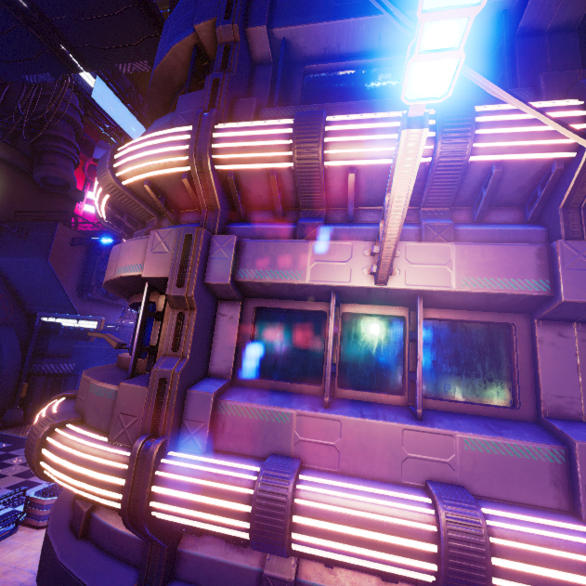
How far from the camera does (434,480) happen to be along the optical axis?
3.41 meters

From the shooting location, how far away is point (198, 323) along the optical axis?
4.25 meters

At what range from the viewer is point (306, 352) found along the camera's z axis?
4696 millimetres

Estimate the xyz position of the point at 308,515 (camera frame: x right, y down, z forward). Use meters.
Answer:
(0.16, 2.31, 3.09)

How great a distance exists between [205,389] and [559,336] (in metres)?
4.70

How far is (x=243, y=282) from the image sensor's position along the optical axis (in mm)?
4440

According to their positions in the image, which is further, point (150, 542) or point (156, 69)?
point (156, 69)

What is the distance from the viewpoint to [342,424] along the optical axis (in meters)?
3.72

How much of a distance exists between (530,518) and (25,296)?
29780mm

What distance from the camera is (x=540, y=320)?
3.92 m

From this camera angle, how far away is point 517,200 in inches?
166

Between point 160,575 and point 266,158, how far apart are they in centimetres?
567

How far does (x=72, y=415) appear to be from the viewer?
15.2 ft

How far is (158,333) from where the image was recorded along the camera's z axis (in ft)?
15.9

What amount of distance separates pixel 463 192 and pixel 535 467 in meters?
3.49

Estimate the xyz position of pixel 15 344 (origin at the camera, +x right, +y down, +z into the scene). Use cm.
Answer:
(-2036, 374, 2179)

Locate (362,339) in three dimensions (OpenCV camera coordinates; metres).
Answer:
(1.07, 0.71, 4.58)

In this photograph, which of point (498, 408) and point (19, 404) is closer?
point (498, 408)

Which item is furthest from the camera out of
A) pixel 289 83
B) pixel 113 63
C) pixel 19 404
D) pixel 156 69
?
pixel 19 404

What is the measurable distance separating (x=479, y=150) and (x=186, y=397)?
498 centimetres

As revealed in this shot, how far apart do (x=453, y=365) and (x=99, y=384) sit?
526cm

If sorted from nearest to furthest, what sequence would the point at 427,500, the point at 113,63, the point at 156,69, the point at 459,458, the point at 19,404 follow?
the point at 427,500 < the point at 459,458 < the point at 156,69 < the point at 113,63 < the point at 19,404

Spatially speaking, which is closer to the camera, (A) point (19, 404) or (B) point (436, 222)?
(B) point (436, 222)
